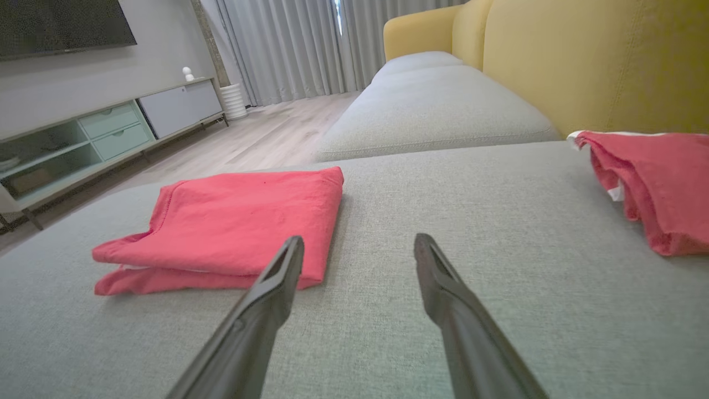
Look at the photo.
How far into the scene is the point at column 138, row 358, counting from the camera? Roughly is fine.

about 8 inches

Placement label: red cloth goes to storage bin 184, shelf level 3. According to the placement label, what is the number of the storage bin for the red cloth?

The red cloth is assigned to storage bin 184.

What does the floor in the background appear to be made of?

Light wood or wood-look planks

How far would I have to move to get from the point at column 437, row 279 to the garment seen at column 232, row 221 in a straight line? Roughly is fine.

about 8 inches

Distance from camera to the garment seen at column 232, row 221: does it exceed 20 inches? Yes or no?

no

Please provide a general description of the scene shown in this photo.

The photo shows a living room viewed from close above a grey upholstered surface, with two pieces of folded red fabric resting on it and two dark gripper fingers in the foreground. A sofa with yellow backing and grey cushions extends behind it. In the background are a low cabinet, a wall-mounted screen, grey curtains and a potted plant.

